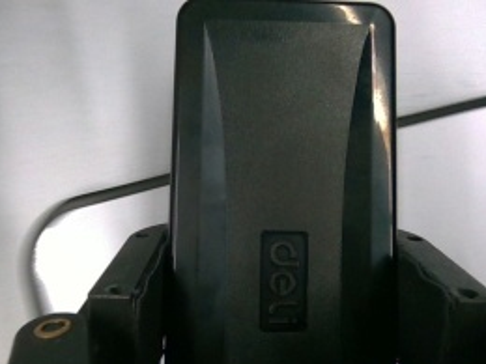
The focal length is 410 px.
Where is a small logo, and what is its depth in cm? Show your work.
Position in the image: (283, 258)
Edges: (283, 232), (283, 329)
Size in the image = 329 − 232 = 97 px
Real size ≈ 1.8 cm
Depth = focal length × real size ÷ size in the image = 410 × 1.8 ÷ 97 = 7.6 cm
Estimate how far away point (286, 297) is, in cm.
7.6
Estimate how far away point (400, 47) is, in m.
0.126
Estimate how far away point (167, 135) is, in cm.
11.8
